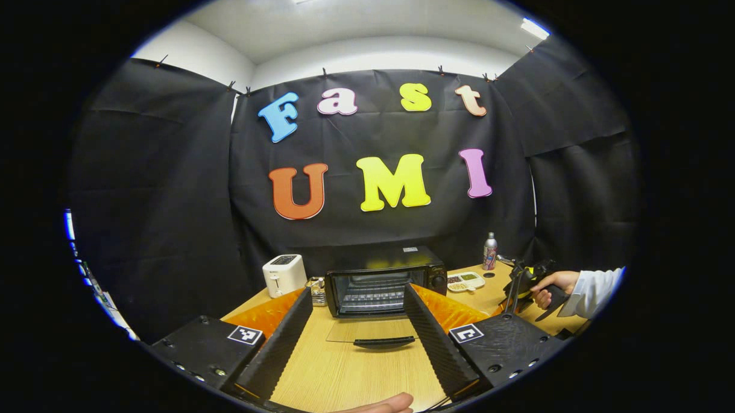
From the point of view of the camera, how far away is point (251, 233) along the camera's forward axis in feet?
2.92

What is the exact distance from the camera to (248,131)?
2.885ft

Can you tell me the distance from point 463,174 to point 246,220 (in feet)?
3.77

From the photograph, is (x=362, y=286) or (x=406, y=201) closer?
(x=362, y=286)

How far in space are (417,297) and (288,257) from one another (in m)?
0.73

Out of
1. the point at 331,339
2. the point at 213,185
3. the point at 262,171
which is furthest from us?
the point at 262,171

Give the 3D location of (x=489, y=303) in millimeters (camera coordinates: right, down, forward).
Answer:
(374, 332, 428)

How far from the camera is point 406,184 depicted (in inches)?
35.67

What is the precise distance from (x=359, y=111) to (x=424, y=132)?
1.225 ft

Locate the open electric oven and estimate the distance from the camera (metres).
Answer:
(385, 281), 0.642 metres

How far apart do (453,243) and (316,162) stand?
82.7 centimetres

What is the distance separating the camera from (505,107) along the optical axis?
0.83 meters

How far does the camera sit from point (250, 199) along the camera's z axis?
34.50 inches

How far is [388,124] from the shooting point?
36.65 inches

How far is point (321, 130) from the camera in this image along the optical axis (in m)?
0.93

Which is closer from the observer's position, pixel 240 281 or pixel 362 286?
pixel 362 286

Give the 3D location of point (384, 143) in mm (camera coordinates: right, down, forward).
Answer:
(91, -365, 931)

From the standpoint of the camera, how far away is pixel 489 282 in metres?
0.56
